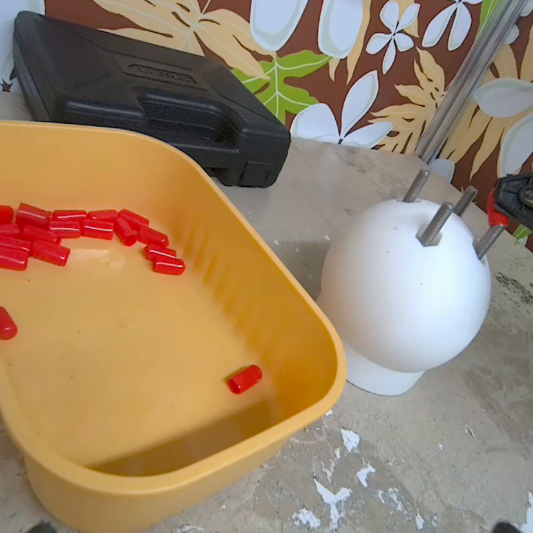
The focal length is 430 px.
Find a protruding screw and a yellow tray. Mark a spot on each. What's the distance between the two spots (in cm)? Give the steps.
Protruding screw: pixel (444, 213), depth ≈ 26.8 cm
Yellow tray: pixel (135, 433), depth ≈ 22.7 cm
Difference in the image plane ≈ 21.2 cm
Depth difference = 26.8 - 22.7 = 4.1 cm
Total distance = √(difference in the image plane² + depth difference²) = √(21.2² + 4.1²) = 21.6 cm
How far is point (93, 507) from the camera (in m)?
0.157
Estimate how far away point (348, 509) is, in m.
0.247
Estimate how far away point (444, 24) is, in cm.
70.7
